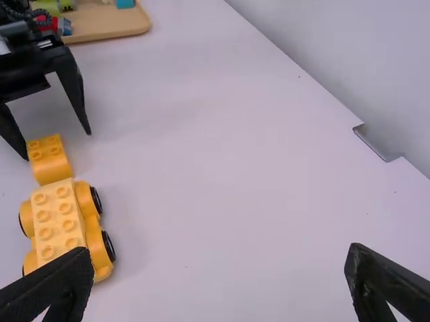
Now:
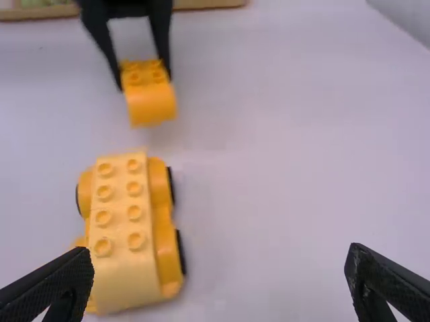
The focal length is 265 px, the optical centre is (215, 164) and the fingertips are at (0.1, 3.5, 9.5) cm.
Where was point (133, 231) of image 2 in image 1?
[69, 237]
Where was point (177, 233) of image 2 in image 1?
[103, 233]
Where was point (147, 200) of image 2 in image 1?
[77, 214]
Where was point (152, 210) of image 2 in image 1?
[82, 221]
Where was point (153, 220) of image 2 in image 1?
[84, 227]
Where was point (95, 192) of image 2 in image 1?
[35, 216]
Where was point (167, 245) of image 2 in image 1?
[97, 242]
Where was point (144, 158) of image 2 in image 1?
[70, 184]
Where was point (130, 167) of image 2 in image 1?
[60, 193]
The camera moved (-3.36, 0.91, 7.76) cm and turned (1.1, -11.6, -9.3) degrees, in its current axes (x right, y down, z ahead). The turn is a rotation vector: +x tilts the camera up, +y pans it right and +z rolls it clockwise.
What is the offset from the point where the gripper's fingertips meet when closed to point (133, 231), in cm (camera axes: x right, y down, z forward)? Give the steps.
In image 1: (69, 237)
Lens distortion: small, but there's too little parallax to triangulate reliably
Depth ~ 13.7 cm
Right of the camera = (x - centre x) * depth / focal length = (133 - 215) * 13.7 / 265 = -4.2 cm
Down from the camera = (y - centre y) * depth / focal length = (231 - 164) * 13.7 / 265 = 3.5 cm
From the fingertips = (right, down, depth) - fingertips = (-4.2, 3.5, 13.7) - (0.1, 3.5, 9.5) = (-4.3, 0.0, 4.2) cm
If I closed now, would that point be between the fingertips? no
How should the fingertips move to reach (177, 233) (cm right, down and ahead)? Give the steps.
In image 1: (103, 233)
Lens distortion: small
Corrected for the turn = (103, 233) rotated by (-1.1, 11.6, 9.3) degrees = (152, 220)
Disparity in x = 152 - 177 = -25 px
Pixels from centre = 152 - 215 = -63 px
Depth = (focal length * move right - pixels from centre * move ahead) / disparity = (265 * (-3.36) - (-63) * 7.76) / (-25) = (-890.4 - (-488.88)) / (-25) = -401.52 / (-25) = 16.1 cm
Right of the camera = (x - centre x) * depth / focal length = (177 - 215) * 16.1 / 265 = -2.3 cm
Down from the camera = (y - centre y) * depth / focal length = (233 - 164) * 16.1 / 265 = 4.2 cm
From the fingertips = (right, down, depth) - fingertips = (-2.3, 4.2, 16.1) - (0.1, 3.5, 9.5) = (-2.4, 0.7, 6.6) cm
If I closed now, would that point be between the fingertips? no
